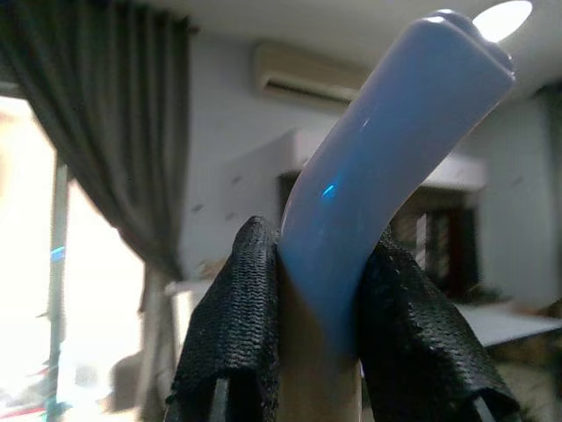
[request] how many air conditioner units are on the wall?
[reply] There is one air conditioner unit on the wall.
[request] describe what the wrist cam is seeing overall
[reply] A shiny, bent, pale blue object stands up between two dark, textured gripper fingers, with its lower part looking more beige. Behind it is a blurry indoor room with a grey curtain by a bright window on the left. There's also a wall-mounted air conditioner and a lit ceiling light near the top.
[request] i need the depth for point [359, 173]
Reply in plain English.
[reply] About 7.2 cm.
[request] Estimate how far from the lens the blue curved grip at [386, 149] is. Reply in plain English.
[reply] Approximately 7.1 cm.
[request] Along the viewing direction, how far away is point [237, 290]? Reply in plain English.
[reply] Depth: 6.7 cm.
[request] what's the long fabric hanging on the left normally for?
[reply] covering the window and blocking light
